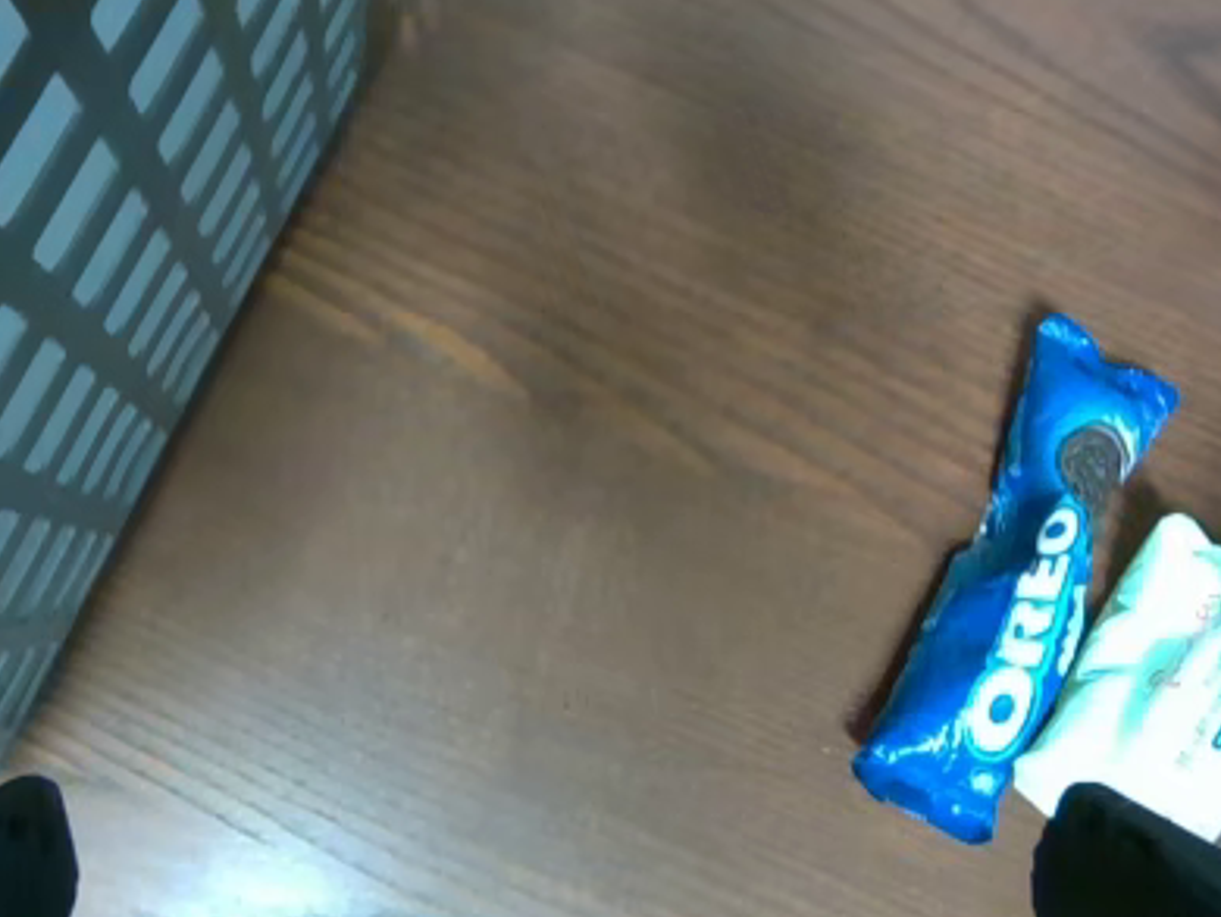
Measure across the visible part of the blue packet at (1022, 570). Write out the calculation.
Physical span ~ 18.0 cm
Endpoints: (919, 815), (1110, 365)
Span in the image = sqrt((1110 - 919)**2 + (815 - 365)**2) = 489 px
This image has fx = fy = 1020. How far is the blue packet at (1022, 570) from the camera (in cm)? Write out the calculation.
Distance = focal length * physical span / span in the image = 1020 * 18.0 / 489 = 37.5 cm
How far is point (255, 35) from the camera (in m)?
0.257
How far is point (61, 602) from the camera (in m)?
0.325
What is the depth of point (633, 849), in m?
0.360
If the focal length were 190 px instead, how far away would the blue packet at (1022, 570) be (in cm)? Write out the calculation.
Distance = focal length * physical span / span in the image = 190 * 18.0 / 489 = 7.0 cm
